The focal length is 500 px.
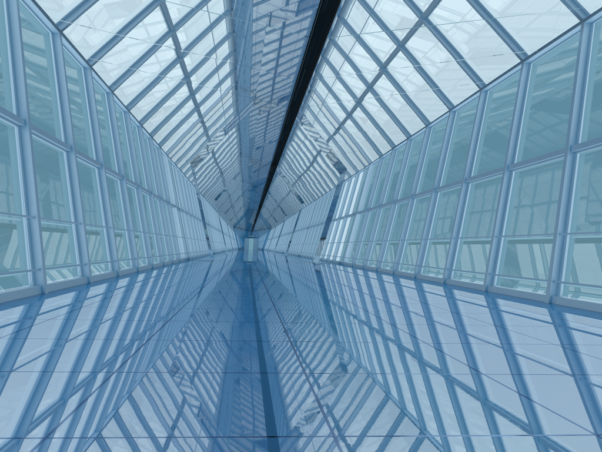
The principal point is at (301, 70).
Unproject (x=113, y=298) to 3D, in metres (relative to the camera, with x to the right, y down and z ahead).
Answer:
(-2.29, 2.77, 6.06)

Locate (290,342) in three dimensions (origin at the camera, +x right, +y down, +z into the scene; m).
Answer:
(-0.08, 1.95, 3.59)

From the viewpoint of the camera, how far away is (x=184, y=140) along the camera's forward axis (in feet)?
59.1

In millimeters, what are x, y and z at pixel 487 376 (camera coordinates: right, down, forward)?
(1028, 1684, 2741)

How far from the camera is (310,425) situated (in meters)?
1.91

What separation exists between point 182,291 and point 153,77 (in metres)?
5.22

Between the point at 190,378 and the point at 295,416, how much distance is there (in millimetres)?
777

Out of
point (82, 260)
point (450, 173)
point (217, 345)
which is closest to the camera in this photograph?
point (217, 345)

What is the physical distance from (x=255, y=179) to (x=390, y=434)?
74.0 feet

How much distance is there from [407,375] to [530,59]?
887cm

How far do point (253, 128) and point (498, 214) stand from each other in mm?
6751

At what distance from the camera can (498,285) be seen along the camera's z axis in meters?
29.9

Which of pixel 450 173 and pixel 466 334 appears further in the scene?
pixel 450 173

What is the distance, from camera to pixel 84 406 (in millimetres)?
2057

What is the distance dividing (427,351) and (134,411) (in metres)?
2.12

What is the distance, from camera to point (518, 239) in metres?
32.0

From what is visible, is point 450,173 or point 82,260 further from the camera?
point 450,173

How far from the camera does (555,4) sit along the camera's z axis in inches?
300

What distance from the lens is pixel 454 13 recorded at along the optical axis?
7268 millimetres

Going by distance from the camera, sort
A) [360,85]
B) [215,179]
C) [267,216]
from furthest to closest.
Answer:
[267,216] > [215,179] > [360,85]

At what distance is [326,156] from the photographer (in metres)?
18.9

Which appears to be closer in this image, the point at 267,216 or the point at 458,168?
the point at 458,168

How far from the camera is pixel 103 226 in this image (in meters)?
9.91
